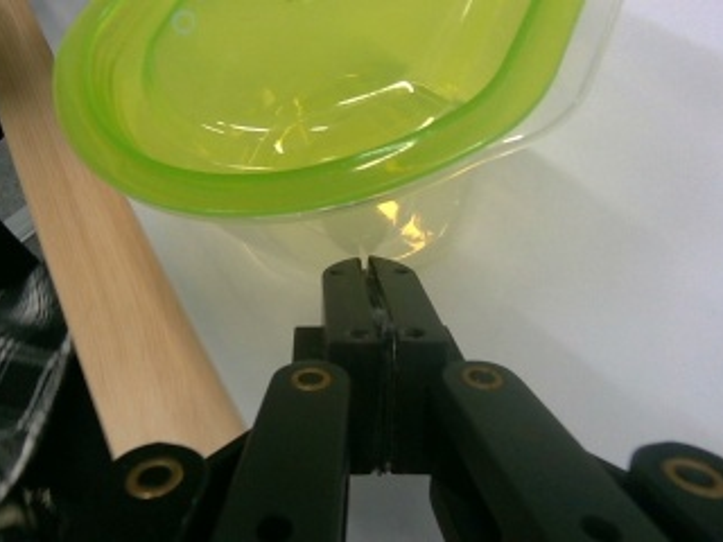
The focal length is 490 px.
Find which of the spot at pixel (326, 421) and the spot at pixel (55, 504) lies farther from the camera.
the spot at pixel (55, 504)
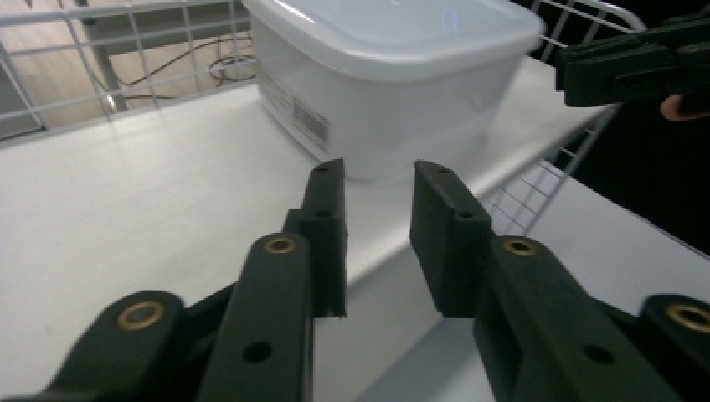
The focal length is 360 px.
Find which of the spot at pixel (327, 237) and the spot at pixel (32, 69) lies farther from the camera.
the spot at pixel (32, 69)
